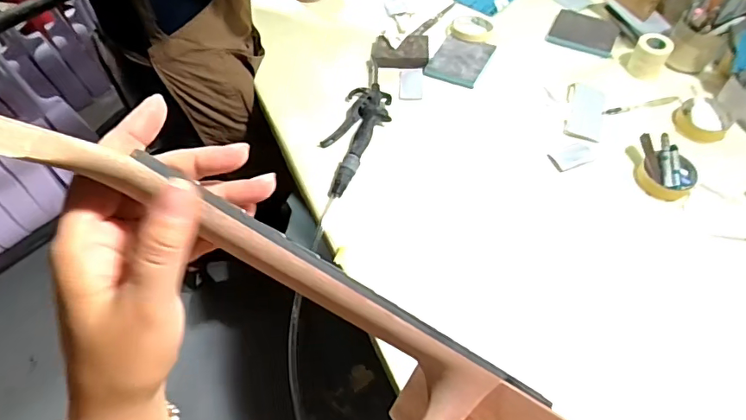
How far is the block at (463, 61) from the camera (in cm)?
92.3
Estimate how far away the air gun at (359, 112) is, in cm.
84.1
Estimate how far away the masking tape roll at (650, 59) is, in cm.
88.0
